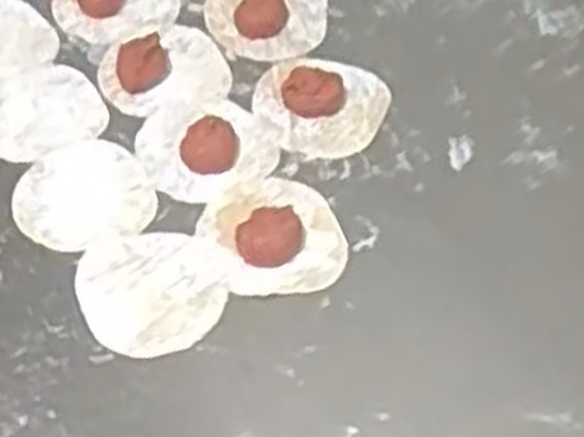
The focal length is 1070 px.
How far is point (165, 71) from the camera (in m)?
0.685
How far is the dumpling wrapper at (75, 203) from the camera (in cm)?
63.9
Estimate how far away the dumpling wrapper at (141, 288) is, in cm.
60.0
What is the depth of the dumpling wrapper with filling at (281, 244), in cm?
61.3
